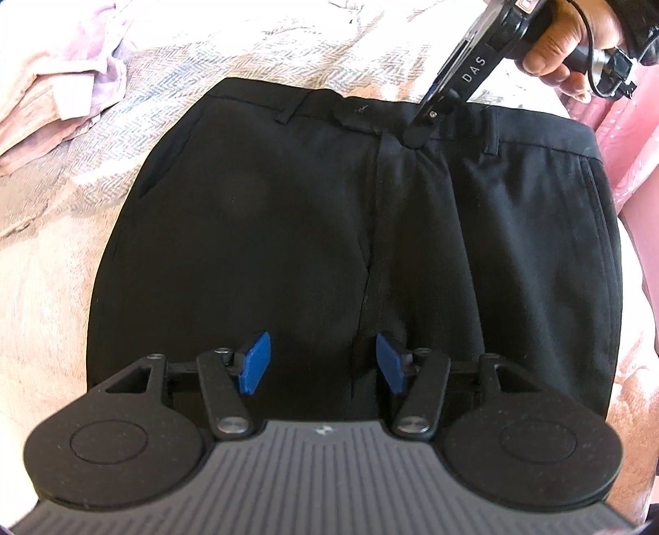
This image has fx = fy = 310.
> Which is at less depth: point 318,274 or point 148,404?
Looks like point 148,404.
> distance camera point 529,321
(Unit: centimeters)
It's about 14 centimeters away.
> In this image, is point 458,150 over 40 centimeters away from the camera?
no
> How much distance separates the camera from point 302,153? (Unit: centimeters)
19 centimeters or so.
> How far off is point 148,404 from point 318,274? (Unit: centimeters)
~11 centimeters
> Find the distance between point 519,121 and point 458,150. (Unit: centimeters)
The distance is about 7 centimeters.
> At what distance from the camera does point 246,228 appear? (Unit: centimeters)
Somewhere near 17 centimeters.
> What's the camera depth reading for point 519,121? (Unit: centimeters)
About 18 centimeters from the camera.
